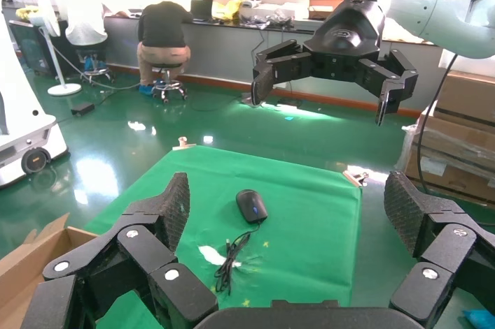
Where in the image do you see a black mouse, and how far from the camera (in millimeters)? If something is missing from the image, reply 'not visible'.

(x=252, y=205), 701mm

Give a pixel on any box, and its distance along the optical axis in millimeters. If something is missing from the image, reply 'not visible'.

(x=14, y=267), 520mm

